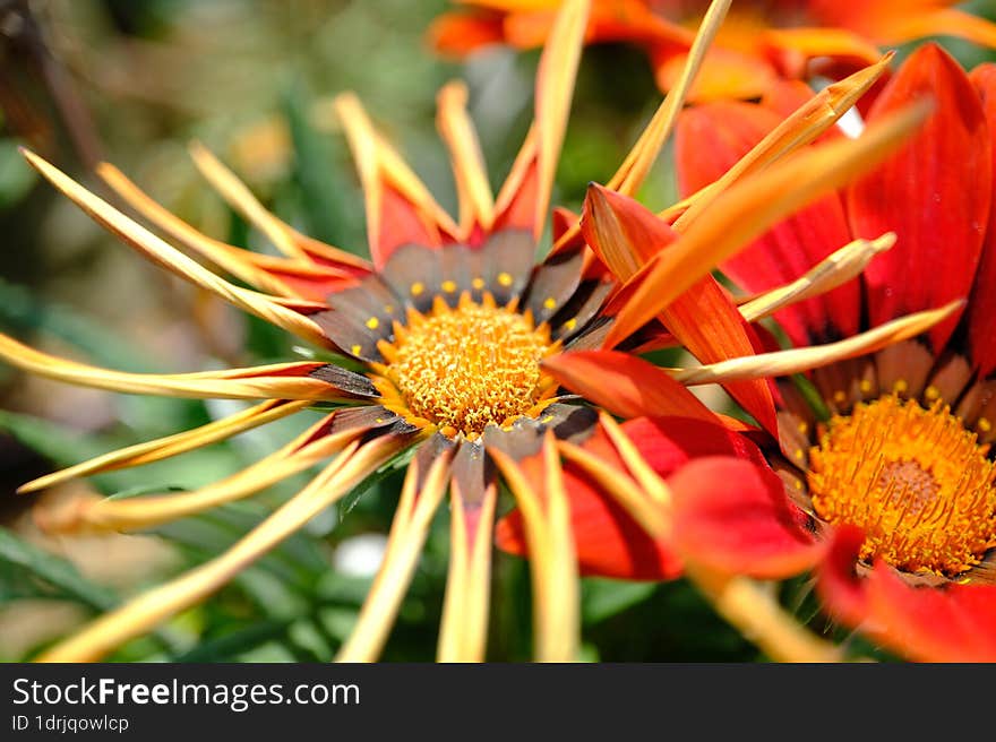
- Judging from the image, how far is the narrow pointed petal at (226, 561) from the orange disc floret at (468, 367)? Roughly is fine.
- 4 cm
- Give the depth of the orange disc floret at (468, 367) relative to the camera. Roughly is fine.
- 16 cm
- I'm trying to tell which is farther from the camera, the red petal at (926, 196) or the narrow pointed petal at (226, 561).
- the red petal
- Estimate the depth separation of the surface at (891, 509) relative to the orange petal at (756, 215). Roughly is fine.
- 4 cm
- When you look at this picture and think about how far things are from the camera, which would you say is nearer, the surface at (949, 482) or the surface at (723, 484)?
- the surface at (723, 484)
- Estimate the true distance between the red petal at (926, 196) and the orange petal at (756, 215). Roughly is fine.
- 5 cm
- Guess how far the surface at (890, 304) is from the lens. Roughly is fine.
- 17 cm
